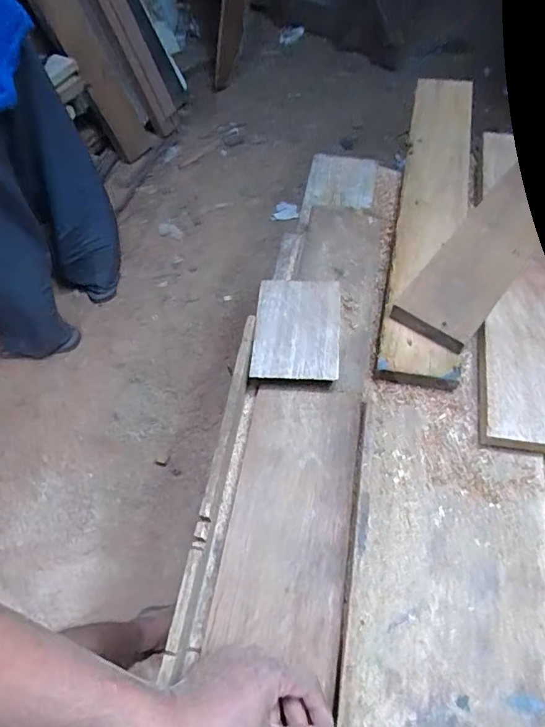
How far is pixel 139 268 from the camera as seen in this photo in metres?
1.59

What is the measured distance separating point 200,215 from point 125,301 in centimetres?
44.2

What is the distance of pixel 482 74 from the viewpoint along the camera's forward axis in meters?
2.33

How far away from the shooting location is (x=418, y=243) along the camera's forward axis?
774mm

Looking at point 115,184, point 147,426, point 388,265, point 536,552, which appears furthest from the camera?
point 115,184

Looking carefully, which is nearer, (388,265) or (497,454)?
(497,454)

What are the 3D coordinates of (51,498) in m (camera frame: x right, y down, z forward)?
(-0.548, 0.336, 1.213)

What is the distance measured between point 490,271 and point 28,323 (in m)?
1.21

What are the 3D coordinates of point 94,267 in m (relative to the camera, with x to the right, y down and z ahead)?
(-0.526, -0.284, 1.442)

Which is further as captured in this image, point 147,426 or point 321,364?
point 147,426

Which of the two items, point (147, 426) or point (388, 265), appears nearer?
point (388, 265)

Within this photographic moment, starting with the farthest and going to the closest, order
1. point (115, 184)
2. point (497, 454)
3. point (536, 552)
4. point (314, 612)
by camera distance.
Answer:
point (115, 184) > point (497, 454) > point (536, 552) > point (314, 612)

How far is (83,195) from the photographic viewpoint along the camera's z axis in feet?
3.86

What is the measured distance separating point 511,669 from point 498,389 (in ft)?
1.01

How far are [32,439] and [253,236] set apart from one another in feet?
3.15

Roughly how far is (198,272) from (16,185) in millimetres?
576

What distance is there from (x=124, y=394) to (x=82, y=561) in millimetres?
444

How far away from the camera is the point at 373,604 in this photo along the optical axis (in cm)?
52.8

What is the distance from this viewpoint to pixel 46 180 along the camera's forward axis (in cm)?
113.1

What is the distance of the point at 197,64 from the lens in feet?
7.58

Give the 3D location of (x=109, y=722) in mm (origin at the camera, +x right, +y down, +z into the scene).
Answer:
(-107, 236, 320)

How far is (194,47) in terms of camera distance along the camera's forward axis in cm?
239.4

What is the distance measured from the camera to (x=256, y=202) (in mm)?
1764
